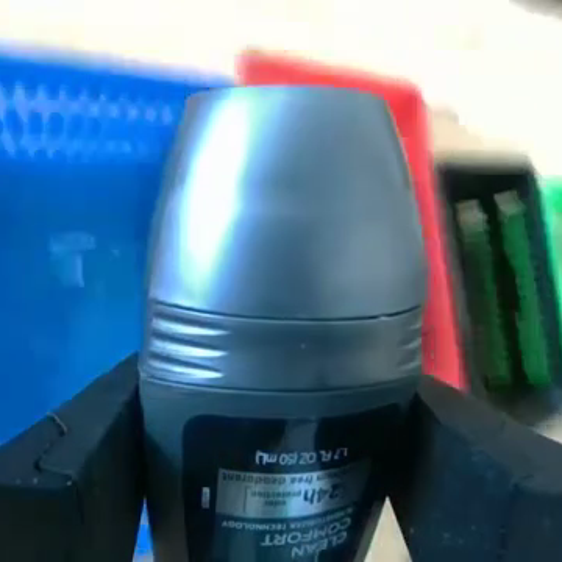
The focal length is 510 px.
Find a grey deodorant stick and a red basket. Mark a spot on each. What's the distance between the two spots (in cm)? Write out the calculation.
Grey deodorant stick: at (280, 356), depth ≈ 6.8 cm
Red basket: at (266, 69), depth ≈ 22.6 cm
Difference across the image ≈ 10.8 cm
Depth difference = 22.6 - 6.8 = 15.8 cm
Distance = √(difference across the image² + depth difference²) = √(10.8² + 15.8²) = 19.1 cm
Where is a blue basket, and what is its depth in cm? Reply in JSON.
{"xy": [38, 138], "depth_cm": 18.6}
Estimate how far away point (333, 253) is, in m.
0.068
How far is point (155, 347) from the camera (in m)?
0.075
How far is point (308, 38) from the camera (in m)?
0.281
